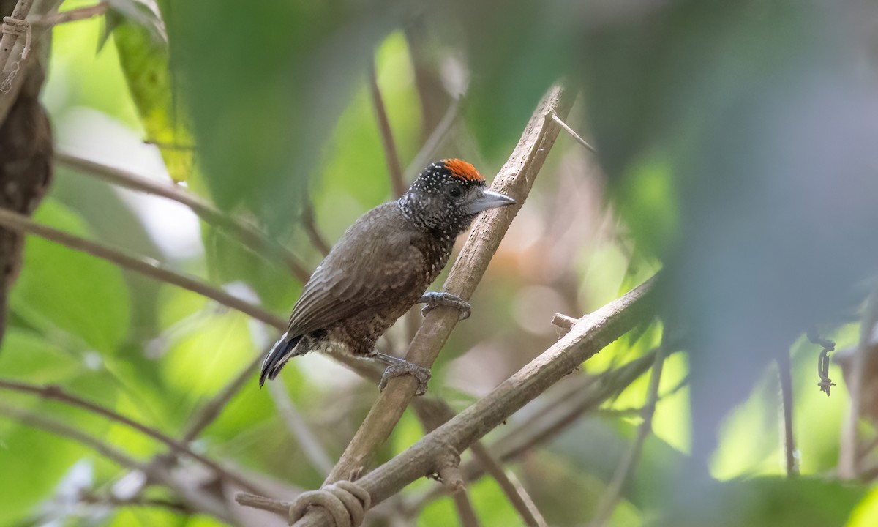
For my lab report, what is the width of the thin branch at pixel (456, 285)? 0.8 cm
